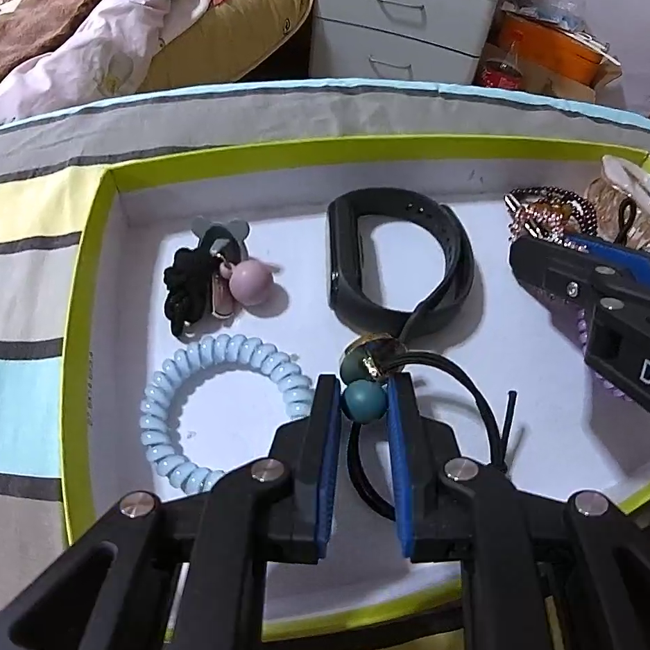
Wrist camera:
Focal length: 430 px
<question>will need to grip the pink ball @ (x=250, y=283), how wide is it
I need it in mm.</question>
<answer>15 millimetres</answer>
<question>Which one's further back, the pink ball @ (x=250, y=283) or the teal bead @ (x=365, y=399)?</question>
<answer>The pink ball</answer>
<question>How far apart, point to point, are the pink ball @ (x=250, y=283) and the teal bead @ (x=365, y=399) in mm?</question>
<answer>54 millimetres</answer>
